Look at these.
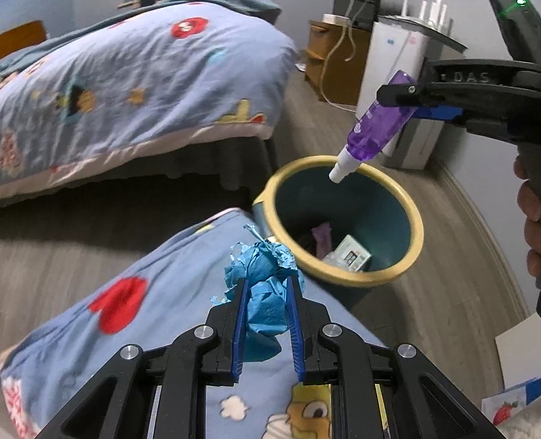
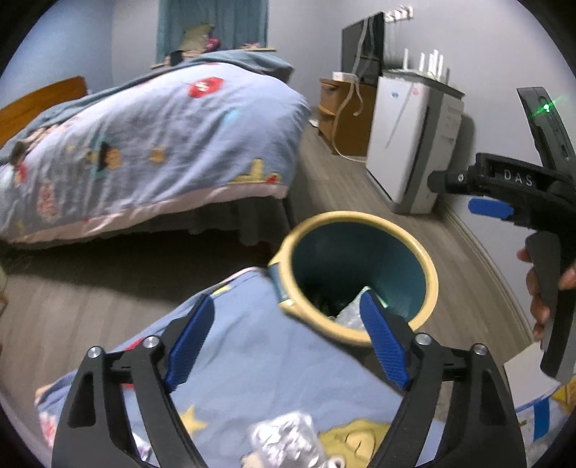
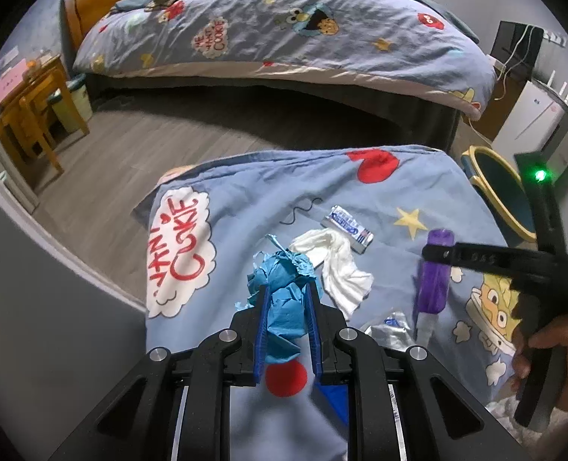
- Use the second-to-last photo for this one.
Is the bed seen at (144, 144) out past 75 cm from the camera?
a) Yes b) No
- b)
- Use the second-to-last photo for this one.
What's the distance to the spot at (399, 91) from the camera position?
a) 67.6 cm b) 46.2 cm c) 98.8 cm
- a)
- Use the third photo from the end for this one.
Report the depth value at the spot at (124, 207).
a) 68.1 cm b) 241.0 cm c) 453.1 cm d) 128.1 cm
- a)
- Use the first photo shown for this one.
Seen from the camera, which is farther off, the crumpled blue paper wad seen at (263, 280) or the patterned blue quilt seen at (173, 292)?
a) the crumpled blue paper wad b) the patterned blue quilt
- b)
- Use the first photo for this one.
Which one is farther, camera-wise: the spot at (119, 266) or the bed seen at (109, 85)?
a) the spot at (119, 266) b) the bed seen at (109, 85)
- a)
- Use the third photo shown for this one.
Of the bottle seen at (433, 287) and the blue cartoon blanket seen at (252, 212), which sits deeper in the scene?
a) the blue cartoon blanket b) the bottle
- a)
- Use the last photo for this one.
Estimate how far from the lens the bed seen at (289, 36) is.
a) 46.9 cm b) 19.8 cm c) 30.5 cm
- a)
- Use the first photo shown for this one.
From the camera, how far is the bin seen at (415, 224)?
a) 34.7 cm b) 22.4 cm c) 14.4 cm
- a)
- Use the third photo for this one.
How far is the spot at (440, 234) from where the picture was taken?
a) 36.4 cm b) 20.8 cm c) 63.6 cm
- b)
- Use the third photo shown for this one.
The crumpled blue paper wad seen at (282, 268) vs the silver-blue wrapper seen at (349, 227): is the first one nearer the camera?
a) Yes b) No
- a)
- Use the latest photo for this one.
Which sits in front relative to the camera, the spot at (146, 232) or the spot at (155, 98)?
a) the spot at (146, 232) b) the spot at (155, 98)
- a)
